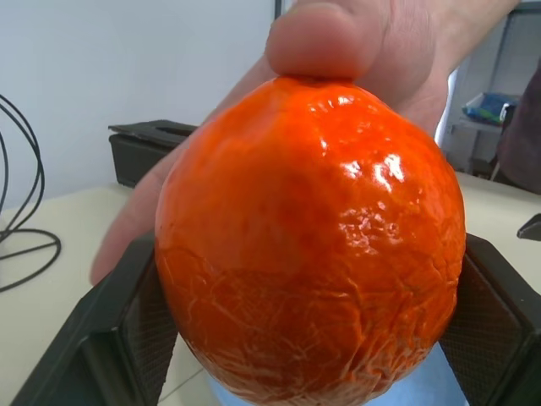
**Question:** In this picture, how far from the camera is the fruit at x=308, y=244? Tell me briefly.
**Answer:** I'd estimate 5.5 centimeters.

**Question:** What's the spatial distance between pixel x=473, y=386 and the fruit at x=308, y=244? Tell me briefly.
**Answer:** Straight line: 4.9 centimeters.

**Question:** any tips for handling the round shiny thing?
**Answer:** Grip gently around the sides; the wrinkled surface may be slippery.

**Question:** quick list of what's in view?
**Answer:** Orange-red round object, human hand, black gripper jaws, black box, black cable, pale tabletop, shelf in the back.

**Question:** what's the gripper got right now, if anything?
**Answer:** A shiny orange-red round object is between its jaws, with a person's hand also on it.

